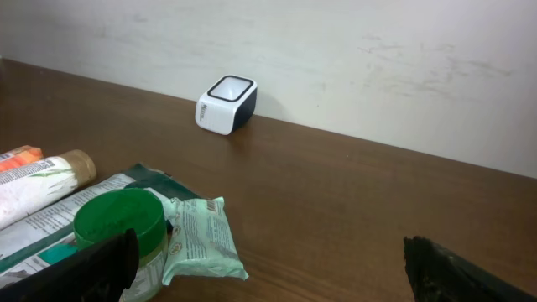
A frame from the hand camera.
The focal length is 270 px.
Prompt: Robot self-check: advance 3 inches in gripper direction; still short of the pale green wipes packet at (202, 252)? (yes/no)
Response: Yes

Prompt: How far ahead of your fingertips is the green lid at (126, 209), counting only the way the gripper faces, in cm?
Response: About 11.1 centimetres.

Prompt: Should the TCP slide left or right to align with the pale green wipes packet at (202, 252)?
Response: Easy: left.

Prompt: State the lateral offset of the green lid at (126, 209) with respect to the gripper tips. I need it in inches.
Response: 4.6 inches to the left, roughly.

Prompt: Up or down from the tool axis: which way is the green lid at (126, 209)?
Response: It's down.

